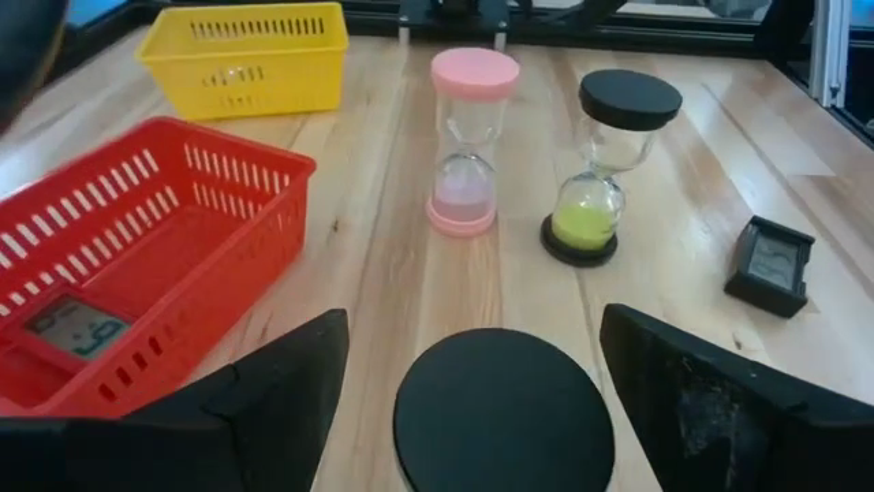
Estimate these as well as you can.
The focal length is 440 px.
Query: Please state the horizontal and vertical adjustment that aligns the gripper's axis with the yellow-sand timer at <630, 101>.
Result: Shift 7.5 centimeters right and 5.1 centimeters up.
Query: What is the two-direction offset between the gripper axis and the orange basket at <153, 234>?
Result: Move the gripper 18.3 centimeters left and 2.6 centimeters down.
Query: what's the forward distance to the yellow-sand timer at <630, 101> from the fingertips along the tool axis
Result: 11.2 centimeters along the approach axis.
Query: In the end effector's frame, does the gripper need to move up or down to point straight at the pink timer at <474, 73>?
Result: For pointing at the pink timer at <474, 73>, the required vertical shift in the gripper frame is up.
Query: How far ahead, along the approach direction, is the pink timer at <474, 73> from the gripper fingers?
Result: Around 13.2 centimeters to go.
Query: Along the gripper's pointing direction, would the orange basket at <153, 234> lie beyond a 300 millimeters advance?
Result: No
